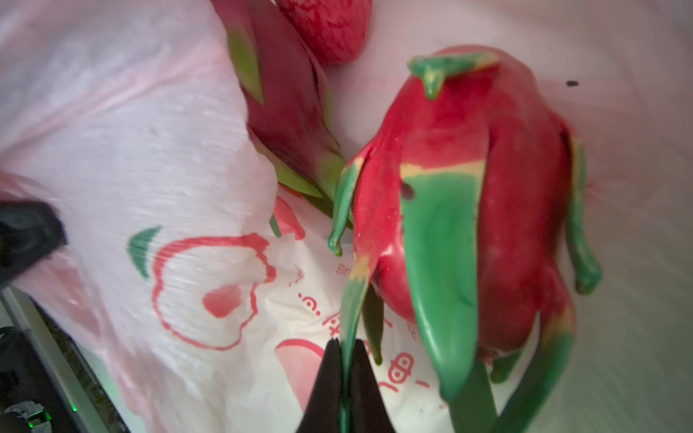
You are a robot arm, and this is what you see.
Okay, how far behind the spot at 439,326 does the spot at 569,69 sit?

about 8.5 cm

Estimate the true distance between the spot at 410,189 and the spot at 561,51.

about 17.2 cm

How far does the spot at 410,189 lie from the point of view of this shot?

about 6.0 cm

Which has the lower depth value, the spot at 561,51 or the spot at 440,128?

the spot at 440,128

